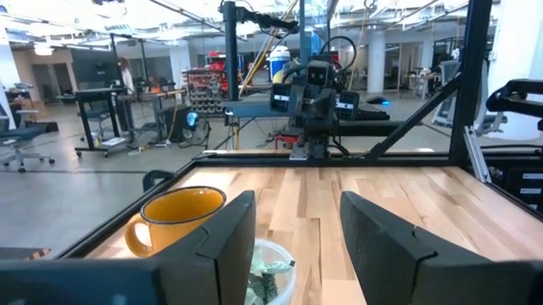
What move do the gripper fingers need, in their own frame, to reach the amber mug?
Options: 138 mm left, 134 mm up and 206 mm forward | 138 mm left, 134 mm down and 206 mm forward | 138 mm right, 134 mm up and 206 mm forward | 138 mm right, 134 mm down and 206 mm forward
138 mm left, 134 mm down and 206 mm forward

